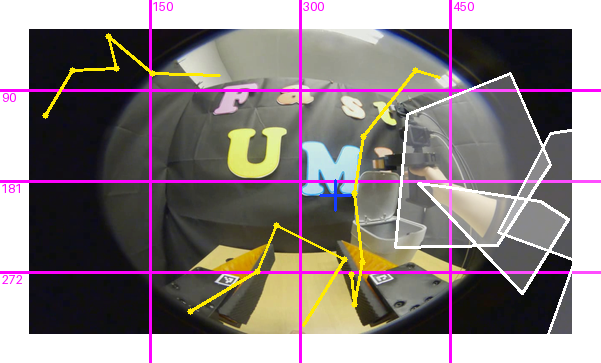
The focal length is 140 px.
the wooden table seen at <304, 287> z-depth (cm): 38.3
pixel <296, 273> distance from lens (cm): 49.2
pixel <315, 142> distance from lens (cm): 75.7
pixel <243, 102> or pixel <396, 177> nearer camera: pixel <396, 177>
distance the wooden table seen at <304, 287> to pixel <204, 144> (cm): 101.7
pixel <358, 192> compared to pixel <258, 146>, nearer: pixel <358, 192>
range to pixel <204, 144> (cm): 66.9
